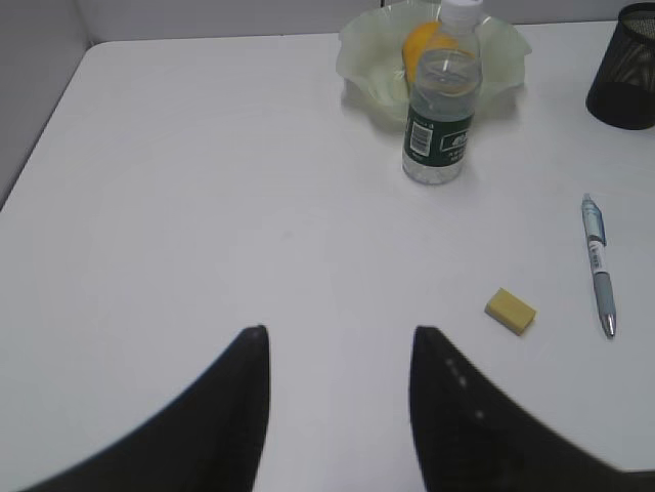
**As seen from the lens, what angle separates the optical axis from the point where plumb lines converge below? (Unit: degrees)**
~39°

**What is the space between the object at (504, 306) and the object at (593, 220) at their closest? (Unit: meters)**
~0.050 metres

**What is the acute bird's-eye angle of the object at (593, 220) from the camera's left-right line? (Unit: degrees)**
~78°

